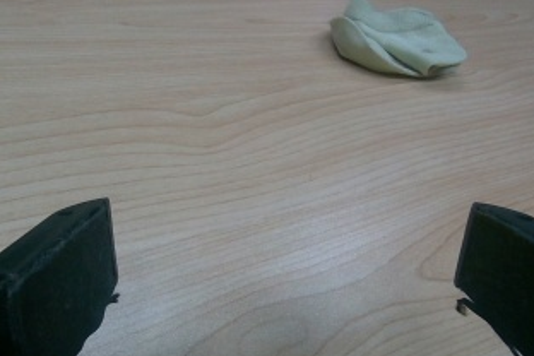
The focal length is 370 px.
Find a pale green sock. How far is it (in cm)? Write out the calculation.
Position in the image: (396, 41)
Edge pixels: (333, 28), (464, 52)
Apparent span = sqrt((464 - 333)**2 + (52 - 28)**2) = 133 px
Actual span ~ 9.2 cm
Distance from the camera = focal length * actual span / apparent span = 370 * 9.2 / 133 = 25.6 cm
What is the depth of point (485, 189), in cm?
18.7
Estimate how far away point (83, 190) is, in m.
0.151
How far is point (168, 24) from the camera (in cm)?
26.0
